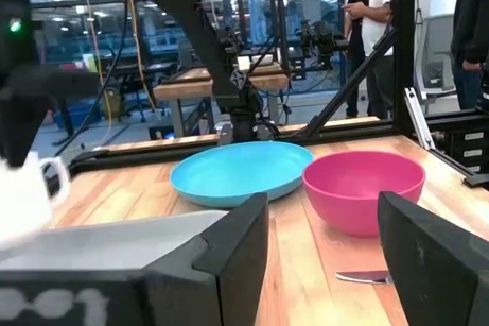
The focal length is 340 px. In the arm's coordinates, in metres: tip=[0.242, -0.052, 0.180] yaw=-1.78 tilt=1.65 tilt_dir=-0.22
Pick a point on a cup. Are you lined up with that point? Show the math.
Cup: pixel (1, 200)
Where the gripper would land if lowered straight down: below the image
Error right in the image ≈ -0.320 m
Error up in the image ≈ 0.221 m
Image right, in the arm's axes = (cos(yaw), sin(yaw)) = (cos(-1.78), sin(-1.78)) = (-0.208, -0.978)
Image up, in the arm's axes = (-sin(yaw), cos(yaw)) = (0.978, -0.208)
Move = error right * image right + error up * image up = -0.320 * (-0.208, -0.978) + 0.221 * (0.978, -0.208) = (0.283, 0.267) m
Goal = tip + move = (0.242, -0.052) + (0.283, 0.267) = (0.525, 0.215) m
Distance to move = sqrt(0.283^2 + 0.267^2) = 0.389 m
Lined up (within 0.02 m)? 0.389 >= 0.02, so no
